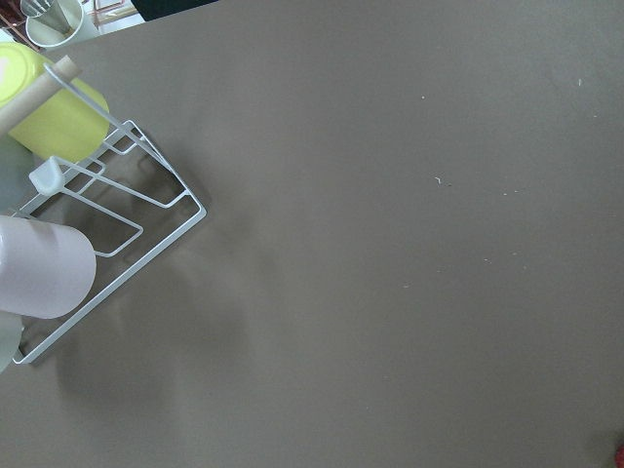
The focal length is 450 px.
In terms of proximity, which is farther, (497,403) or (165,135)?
(165,135)

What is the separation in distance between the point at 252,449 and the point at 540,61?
1.483 feet

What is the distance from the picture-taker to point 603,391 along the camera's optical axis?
14.54 inches

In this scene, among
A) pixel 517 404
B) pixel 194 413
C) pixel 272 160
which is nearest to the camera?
pixel 517 404

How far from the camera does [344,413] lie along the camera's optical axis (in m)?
0.39

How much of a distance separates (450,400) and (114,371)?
1.005 feet

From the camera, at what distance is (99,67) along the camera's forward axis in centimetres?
50.6

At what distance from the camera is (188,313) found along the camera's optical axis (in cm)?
43.0

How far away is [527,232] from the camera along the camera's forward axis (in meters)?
0.41

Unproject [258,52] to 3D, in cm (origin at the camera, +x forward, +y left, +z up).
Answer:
(48.4, 5.7, 19.7)

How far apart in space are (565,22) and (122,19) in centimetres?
54.8

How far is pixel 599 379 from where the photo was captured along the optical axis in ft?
1.22

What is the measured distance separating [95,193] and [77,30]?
0.732ft

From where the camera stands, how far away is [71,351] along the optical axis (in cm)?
43.6

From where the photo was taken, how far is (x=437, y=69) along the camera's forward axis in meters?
0.45

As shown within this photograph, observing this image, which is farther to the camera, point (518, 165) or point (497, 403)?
point (518, 165)

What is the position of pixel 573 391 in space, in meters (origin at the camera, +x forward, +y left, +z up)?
(0.372, -0.215, -0.128)

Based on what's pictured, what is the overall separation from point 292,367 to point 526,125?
1.030 feet

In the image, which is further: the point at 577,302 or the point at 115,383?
the point at 115,383

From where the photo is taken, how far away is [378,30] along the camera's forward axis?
471 millimetres

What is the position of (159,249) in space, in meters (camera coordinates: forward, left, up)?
(0.442, 0.149, -0.012)

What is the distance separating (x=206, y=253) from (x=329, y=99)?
197 millimetres

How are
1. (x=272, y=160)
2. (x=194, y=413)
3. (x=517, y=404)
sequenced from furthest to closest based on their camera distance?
1. (x=272, y=160)
2. (x=194, y=413)
3. (x=517, y=404)
